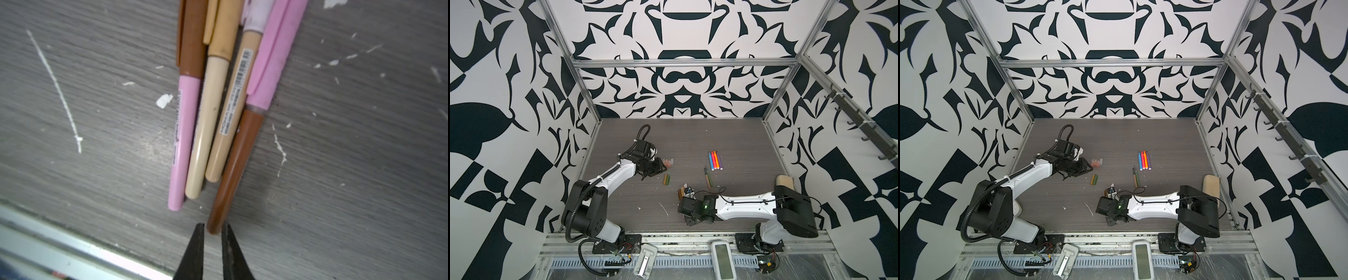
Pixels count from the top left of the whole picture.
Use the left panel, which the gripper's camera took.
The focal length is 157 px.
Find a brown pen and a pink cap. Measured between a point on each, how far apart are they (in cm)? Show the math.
Brown pen: at (233, 169), depth ~ 9.4 cm
Pink cap: at (273, 55), depth ~ 7.8 cm
Difference in the image plane ~ 5.9 cm
Depth difference = 9.4 - 7.8 = 1.6 cm
Straight-line distance = sqrt(difference in the image plane**2 + depth difference**2) = sqrt(5.9**2 + 1.6**2) = 6.1 cm
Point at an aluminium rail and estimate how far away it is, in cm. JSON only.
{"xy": [72, 252], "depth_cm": 13.2}
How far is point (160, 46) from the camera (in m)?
0.09
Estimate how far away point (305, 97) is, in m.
0.09
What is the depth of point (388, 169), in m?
0.09
